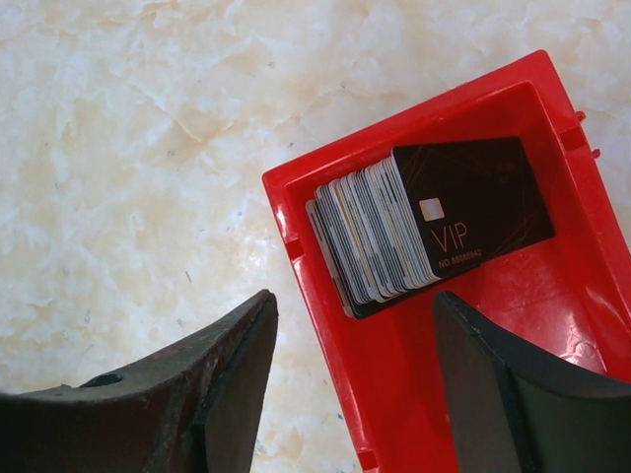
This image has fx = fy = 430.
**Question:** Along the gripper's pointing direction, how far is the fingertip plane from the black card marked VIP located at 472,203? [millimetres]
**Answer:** 49 millimetres

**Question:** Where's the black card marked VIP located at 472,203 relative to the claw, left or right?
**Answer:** right

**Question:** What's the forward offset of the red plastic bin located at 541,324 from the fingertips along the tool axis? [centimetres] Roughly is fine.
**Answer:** 3 centimetres

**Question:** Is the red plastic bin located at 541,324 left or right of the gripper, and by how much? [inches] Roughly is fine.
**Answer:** right 4 inches

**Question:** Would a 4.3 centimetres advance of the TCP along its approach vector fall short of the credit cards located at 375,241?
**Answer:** no

